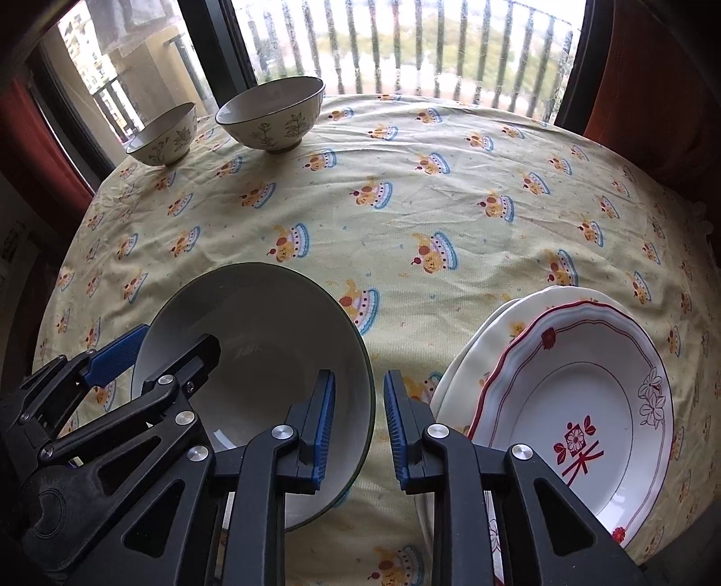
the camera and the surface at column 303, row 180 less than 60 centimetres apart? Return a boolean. true
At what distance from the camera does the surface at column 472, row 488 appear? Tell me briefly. Estimated at 5.2 centimetres.
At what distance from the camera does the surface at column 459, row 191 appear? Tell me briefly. Close to 23.1 centimetres.
